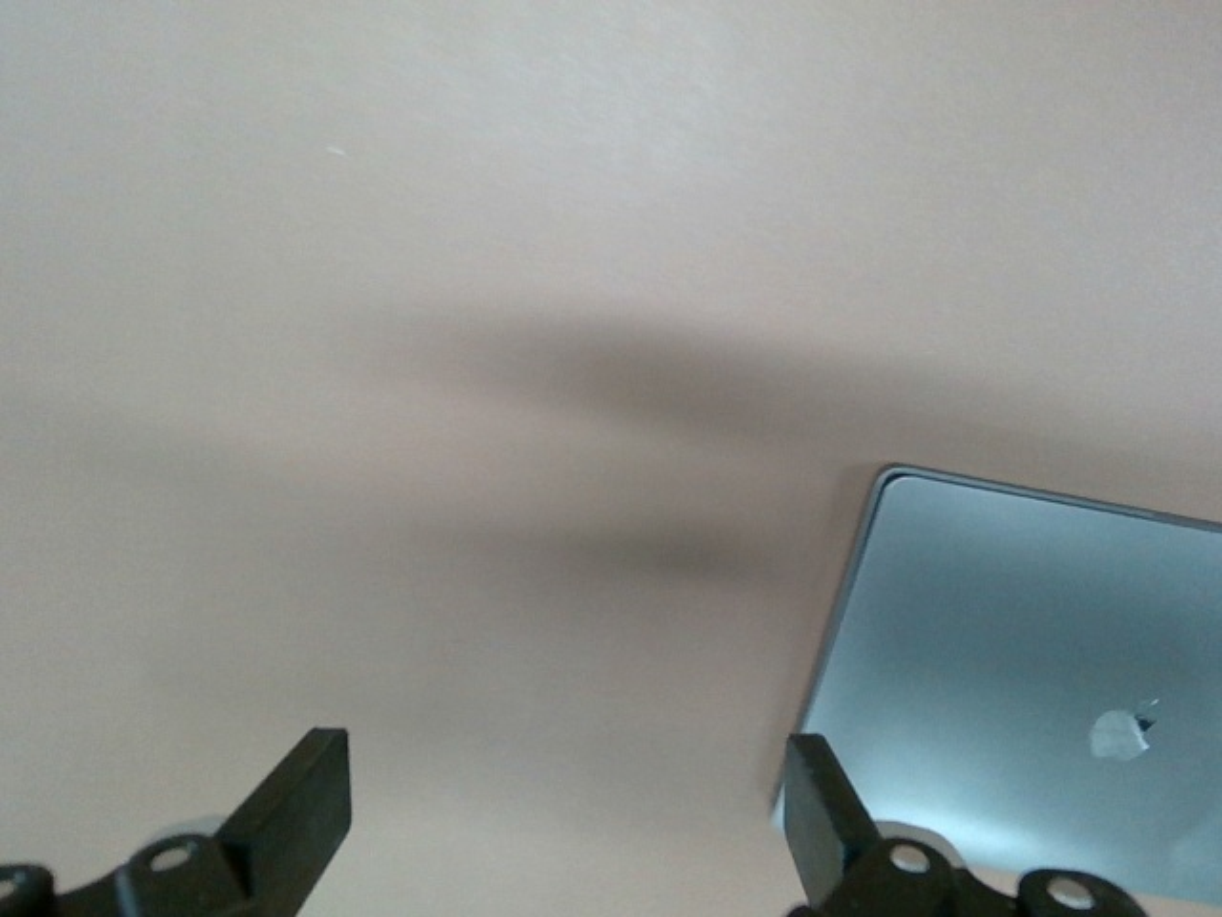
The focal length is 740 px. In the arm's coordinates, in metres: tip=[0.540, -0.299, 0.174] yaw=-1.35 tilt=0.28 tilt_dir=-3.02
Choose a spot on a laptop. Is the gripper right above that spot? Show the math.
Laptop: pixel (1016, 698)
Going straight down, the gripper lands at: (603, 461)
Offset right in the picture ~ 0.201 m
Offset up in the picture ~ -0.124 m
Picture right, in the arm's axes = (cos(yaw), sin(yaw)) = (cos(-1.35), sin(-1.35)) = (0.219, -0.976)
Picture up, in the arm's axes = (-sin(yaw), cos(yaw)) = (0.976, 0.219)
Move = offset right * picture right + offset up * picture up = 0.201 * (0.219, -0.976) + (-0.124) * (0.976, 0.219) = (-0.077, -0.223) m
Target = tip + move = (0.540, -0.299) + (-0.077, -0.223) = (0.463, -0.522) m
Distance to move = sqrt((-0.077)**2 + (-0.223)**2) = 0.236 m
Lined up (within 0.02 m)? 0.236 >= 0.02, so no
